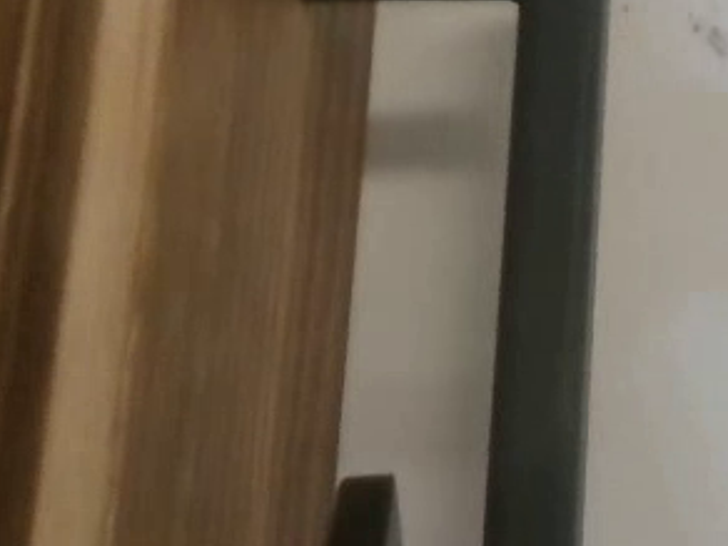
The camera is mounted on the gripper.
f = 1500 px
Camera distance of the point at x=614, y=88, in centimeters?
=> The camera is 32 cm from the point at x=614, y=88.
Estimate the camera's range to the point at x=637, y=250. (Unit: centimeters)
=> It's about 31 cm away.
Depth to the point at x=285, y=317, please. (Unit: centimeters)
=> I'd estimate 27 cm.
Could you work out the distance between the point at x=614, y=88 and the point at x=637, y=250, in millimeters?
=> Approximately 36 mm.
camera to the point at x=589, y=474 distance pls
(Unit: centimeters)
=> Around 30 cm.
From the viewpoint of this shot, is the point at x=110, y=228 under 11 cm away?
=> no
